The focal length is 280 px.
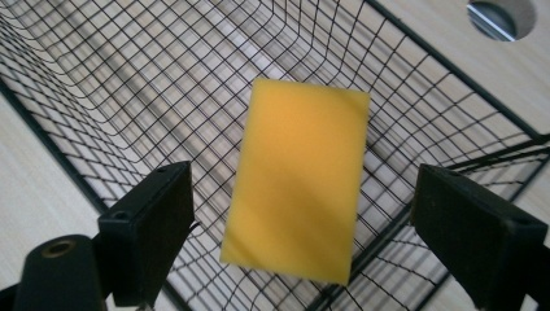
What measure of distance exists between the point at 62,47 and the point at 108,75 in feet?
0.151

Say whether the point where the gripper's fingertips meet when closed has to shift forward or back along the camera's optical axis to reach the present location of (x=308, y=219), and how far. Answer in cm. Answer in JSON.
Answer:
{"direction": "forward", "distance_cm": 3.6}

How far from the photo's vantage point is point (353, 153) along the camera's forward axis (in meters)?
0.157

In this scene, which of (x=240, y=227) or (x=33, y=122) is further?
(x=240, y=227)

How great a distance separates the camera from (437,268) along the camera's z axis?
0.175 m

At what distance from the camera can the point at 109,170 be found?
19.3cm

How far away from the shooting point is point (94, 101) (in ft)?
0.670

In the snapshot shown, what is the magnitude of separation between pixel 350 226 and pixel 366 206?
42 millimetres

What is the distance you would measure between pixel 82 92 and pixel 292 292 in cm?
20.5

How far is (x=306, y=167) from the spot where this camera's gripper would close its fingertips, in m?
0.045

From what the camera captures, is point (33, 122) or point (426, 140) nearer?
point (33, 122)

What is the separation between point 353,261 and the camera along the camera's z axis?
17.7 cm

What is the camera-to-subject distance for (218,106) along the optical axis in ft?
0.662

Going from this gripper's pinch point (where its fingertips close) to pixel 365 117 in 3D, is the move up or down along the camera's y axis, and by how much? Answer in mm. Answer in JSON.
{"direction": "up", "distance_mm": 28}

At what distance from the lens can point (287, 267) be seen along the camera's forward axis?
14.4 cm

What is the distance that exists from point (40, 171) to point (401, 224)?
0.247m

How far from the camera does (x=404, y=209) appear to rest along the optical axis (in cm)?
18.3

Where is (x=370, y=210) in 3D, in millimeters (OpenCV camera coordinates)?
(62, 36, 183)

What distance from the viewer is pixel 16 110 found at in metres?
0.118

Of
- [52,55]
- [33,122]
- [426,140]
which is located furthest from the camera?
[52,55]

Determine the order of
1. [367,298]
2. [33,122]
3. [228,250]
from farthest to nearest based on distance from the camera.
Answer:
[367,298], [228,250], [33,122]

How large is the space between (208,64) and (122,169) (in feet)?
0.314

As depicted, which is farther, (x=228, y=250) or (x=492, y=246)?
(x=228, y=250)

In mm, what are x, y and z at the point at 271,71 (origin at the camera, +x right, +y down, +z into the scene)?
(-2, -61, 205)

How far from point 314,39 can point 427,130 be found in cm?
10.4

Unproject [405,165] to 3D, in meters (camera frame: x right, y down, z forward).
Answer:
(0.088, 0.007, 0.190)

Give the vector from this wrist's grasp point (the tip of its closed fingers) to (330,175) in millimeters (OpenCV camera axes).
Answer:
(22, 5, 43)
